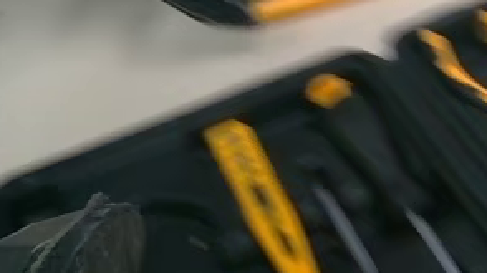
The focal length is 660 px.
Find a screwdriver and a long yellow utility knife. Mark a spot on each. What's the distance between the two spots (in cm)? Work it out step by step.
Screwdriver: pixel (350, 124), depth: about 28.8 cm
Long yellow utility knife: pixel (265, 207), depth: about 26.9 cm
Difference across the image: about 5.0 cm
Depth difference = 28.8 - 26.9 = 1.9 cm
Distance = sqrt(difference across the image^2 + depth difference^2) = sqrt(5.0^2 + 1.9^2) = 5.3 cm
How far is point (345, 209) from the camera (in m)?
0.270
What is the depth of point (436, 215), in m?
0.261
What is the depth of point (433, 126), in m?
0.285
